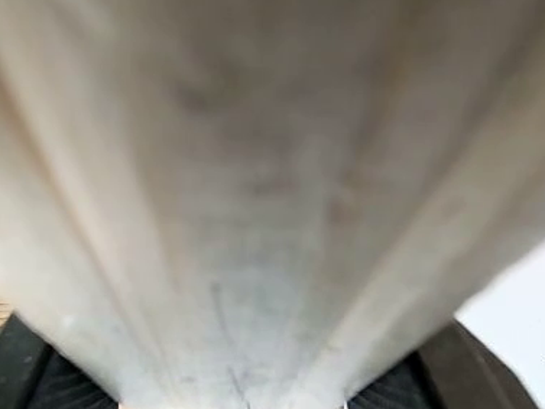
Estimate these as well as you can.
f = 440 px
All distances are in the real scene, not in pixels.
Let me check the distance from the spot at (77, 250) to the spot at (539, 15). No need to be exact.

About 49 mm, straight-line.

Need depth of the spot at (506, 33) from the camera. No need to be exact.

It's about 39 mm away.

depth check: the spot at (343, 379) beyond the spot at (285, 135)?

Yes

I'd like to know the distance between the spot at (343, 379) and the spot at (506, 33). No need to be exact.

Close to 51 mm.

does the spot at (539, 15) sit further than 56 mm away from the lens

No

